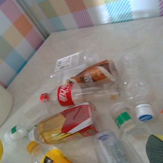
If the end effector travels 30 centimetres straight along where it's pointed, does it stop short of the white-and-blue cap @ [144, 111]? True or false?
False

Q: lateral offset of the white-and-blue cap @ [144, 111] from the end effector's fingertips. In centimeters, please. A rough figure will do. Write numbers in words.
Thirteen centimetres to the right

